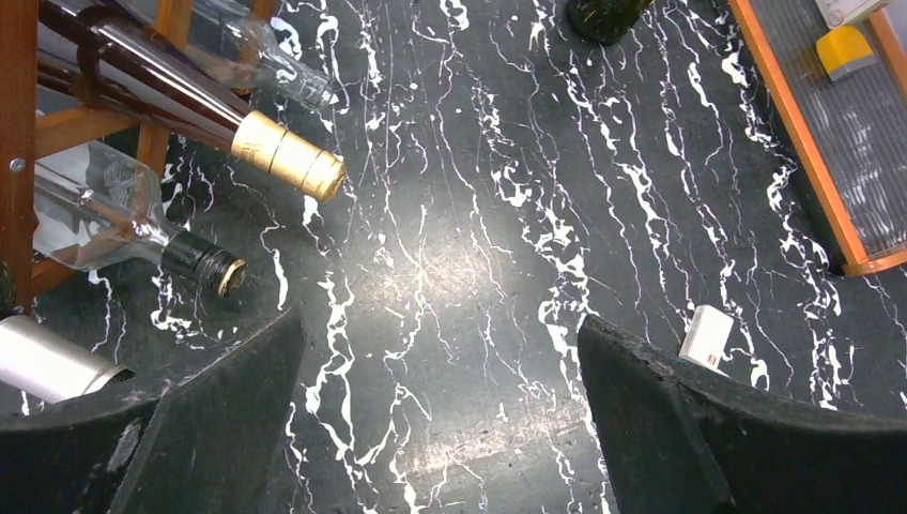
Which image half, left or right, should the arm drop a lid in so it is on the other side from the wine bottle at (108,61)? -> Right
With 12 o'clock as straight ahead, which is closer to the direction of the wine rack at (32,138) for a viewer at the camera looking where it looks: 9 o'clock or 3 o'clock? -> 9 o'clock
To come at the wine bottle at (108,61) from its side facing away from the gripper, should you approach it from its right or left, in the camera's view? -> Left
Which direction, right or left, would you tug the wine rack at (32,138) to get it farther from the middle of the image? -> Left
